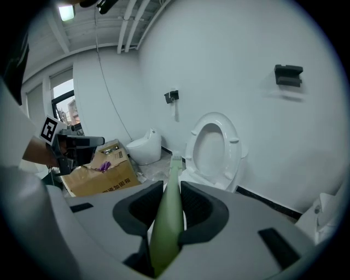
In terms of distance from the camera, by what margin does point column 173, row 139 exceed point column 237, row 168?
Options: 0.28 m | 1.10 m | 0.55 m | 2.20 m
1.10 m
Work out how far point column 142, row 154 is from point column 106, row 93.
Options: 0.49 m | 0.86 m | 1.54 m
1.54 m
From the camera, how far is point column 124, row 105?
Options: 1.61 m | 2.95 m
1.61 m
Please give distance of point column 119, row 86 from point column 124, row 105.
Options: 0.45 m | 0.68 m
0.45 m
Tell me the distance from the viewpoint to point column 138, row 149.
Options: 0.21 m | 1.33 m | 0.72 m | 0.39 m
1.33 m
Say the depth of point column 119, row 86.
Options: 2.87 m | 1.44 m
1.44 m
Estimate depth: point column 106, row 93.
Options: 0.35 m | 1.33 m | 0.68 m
1.33 m
